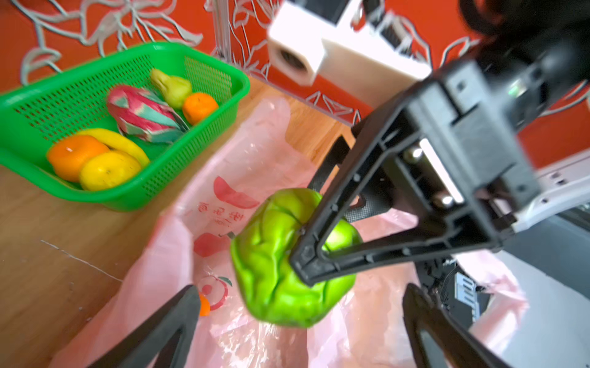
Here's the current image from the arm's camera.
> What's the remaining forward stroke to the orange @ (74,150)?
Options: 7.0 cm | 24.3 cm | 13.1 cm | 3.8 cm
24.3 cm
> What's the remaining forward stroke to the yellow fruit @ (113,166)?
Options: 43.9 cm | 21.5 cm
21.5 cm
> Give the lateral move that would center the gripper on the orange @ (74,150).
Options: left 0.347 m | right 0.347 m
left 0.347 m
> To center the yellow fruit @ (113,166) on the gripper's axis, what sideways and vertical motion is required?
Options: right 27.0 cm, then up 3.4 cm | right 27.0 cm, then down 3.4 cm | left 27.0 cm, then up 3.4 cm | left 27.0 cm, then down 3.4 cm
left 27.0 cm, then down 3.4 cm
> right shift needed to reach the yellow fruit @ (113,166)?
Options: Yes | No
No
